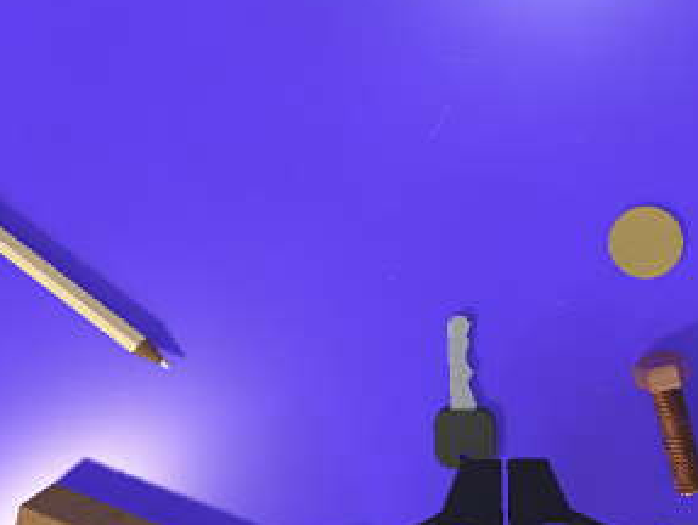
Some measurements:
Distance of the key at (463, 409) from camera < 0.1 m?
No
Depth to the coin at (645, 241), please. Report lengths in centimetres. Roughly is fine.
19 cm
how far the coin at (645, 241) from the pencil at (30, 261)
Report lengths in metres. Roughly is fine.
0.22 m
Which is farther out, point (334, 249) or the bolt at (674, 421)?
Point (334, 249)
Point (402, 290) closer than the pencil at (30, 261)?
Yes
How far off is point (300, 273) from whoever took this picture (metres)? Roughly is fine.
0.24 m
